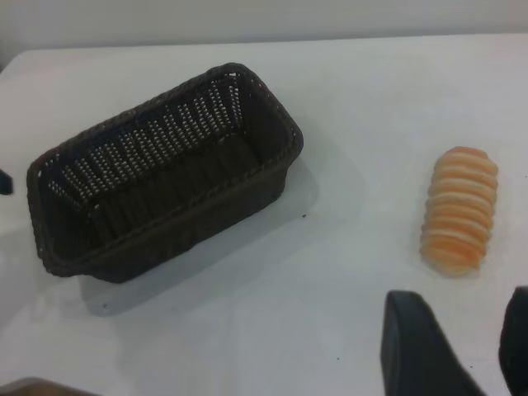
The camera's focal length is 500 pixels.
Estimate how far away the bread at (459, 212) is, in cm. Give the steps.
Physical size ≈ 13.7 cm
Edges: (448, 274), (471, 148)
Size in the image = √((471 - 448)² + (274 - 148)²) = 128 px
Depth = focal length · physical size / size in the image = 500 · 13.7 / 128 = 53.5 cm
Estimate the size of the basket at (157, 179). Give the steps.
Physical size ≈ 28.6 cm
Edges: (36, 241), (286, 113)
Size in the image = √((286 - 36)² + (241 - 113)²) = 281 px
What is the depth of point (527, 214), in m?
0.512
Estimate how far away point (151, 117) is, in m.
0.590
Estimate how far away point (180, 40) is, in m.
0.839
